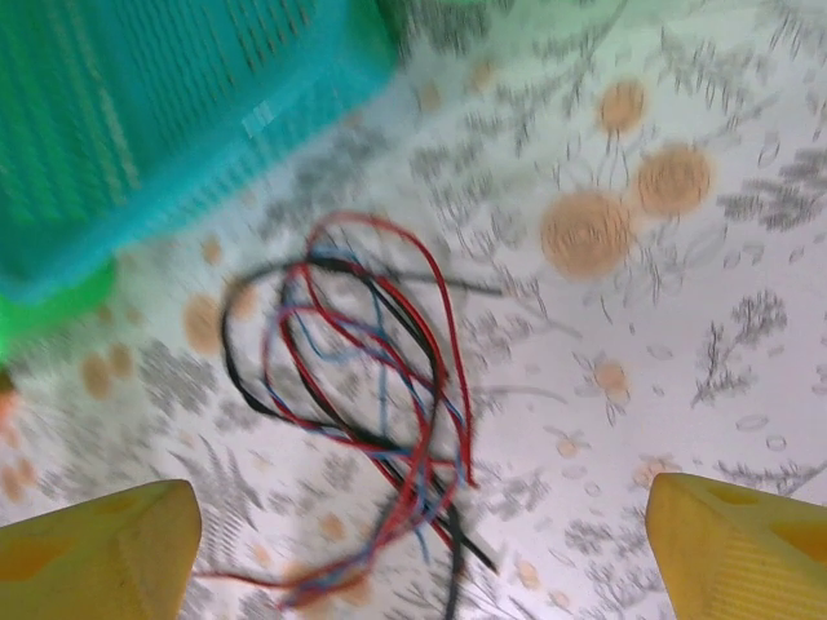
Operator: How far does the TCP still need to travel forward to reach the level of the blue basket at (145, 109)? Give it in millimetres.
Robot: Approx. 302 millimetres.
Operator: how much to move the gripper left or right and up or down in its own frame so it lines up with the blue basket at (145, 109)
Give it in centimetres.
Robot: Move the gripper 19 centimetres to the left and 5 centimetres up.
